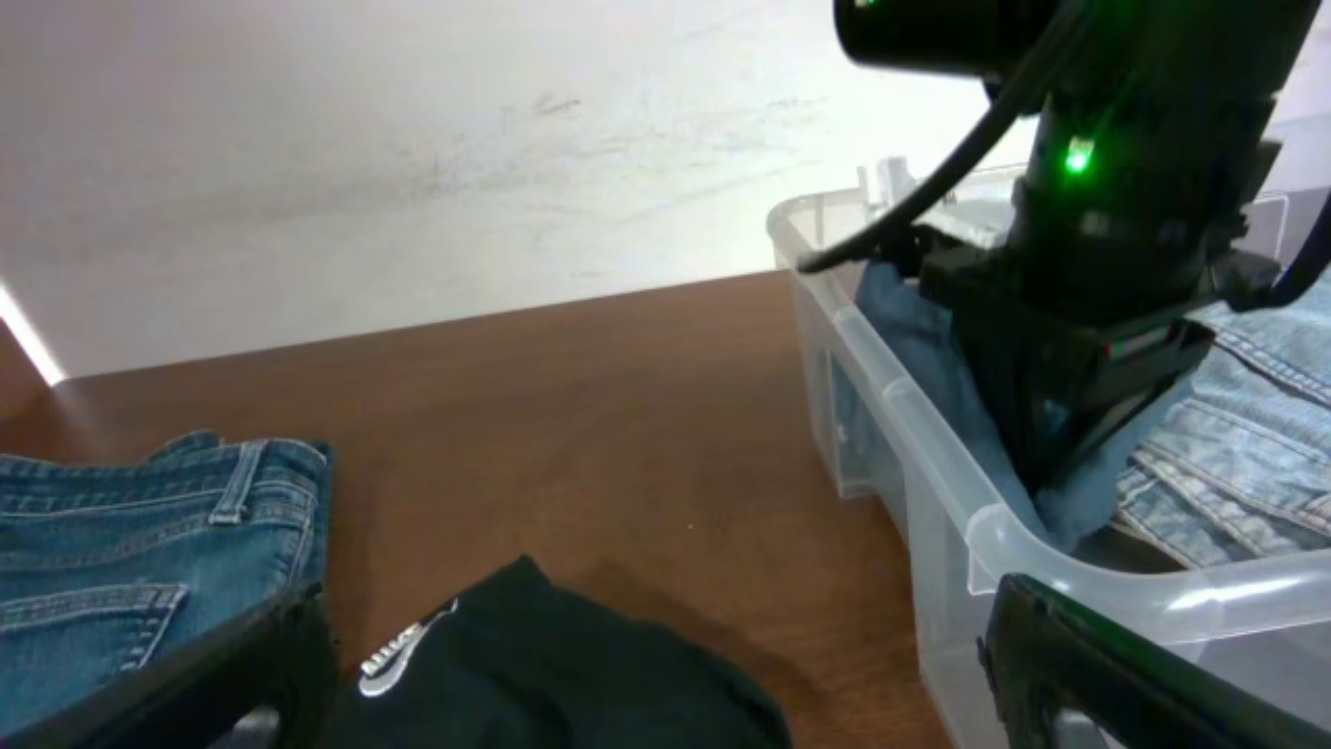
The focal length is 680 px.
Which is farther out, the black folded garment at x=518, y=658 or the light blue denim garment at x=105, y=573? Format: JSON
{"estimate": "light blue denim garment"}

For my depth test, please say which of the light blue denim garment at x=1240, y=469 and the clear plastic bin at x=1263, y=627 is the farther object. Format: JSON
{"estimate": "light blue denim garment"}

